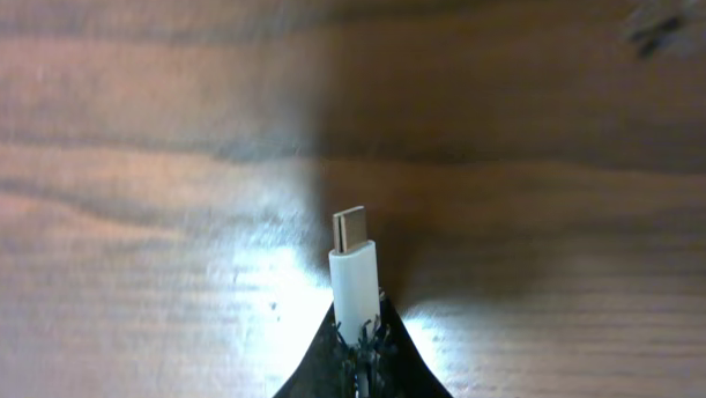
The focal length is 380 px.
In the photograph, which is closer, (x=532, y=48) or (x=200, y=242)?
(x=532, y=48)

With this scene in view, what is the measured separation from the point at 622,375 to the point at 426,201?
0.068 metres

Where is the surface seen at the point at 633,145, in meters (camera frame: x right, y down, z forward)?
(0.056, -0.011, 0.074)

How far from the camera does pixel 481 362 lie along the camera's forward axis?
0.322ft

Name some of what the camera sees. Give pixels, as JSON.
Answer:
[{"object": "thin white cable", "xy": [356, 284]}]

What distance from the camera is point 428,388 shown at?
5.8 centimetres

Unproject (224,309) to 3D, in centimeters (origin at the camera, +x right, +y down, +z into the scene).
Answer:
(-3.6, 3.1, 10.4)

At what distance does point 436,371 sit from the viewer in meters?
0.101

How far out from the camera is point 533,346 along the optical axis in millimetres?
94

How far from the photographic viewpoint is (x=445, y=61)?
74 millimetres

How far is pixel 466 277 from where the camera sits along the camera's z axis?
3.54 inches

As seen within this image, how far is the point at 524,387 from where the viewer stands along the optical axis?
0.099m

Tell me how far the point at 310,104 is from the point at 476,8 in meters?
0.038

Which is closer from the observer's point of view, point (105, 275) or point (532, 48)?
point (532, 48)

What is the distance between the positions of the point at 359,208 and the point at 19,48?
0.087 m

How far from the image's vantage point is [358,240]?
0.281 feet

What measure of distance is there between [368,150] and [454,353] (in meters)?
0.058
